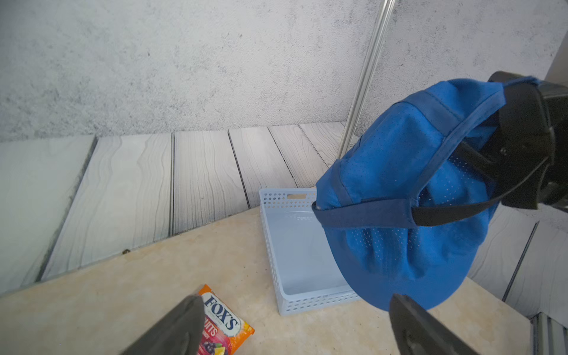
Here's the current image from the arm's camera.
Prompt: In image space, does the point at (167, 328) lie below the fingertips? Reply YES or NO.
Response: YES.

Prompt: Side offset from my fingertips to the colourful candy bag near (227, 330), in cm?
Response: I'd say 10.7 centimeters to the left.

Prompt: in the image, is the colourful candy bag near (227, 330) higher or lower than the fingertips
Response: The colourful candy bag near (227, 330) is lower in the image.

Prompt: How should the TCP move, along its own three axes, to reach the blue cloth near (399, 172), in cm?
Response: Go 8.3 centimeters to the right, 3.0 centimeters up and 7.8 centimeters forward.

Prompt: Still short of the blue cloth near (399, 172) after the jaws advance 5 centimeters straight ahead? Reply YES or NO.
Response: YES

